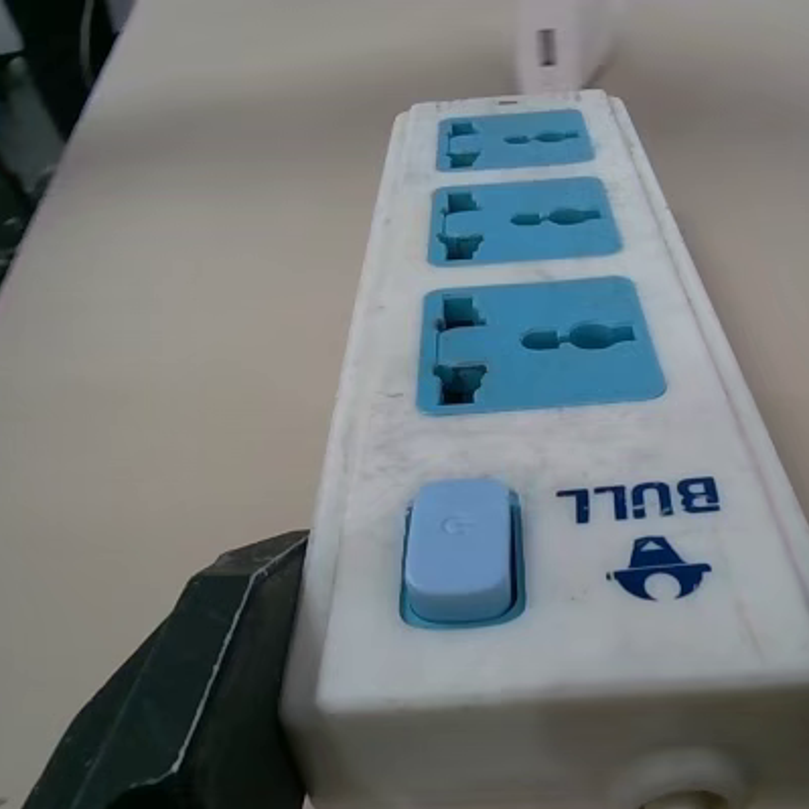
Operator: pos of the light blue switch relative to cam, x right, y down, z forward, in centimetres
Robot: (-0.3, 0.8, 7.6)
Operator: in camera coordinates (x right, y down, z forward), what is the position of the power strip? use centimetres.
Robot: (0.8, 1.2, 7.5)
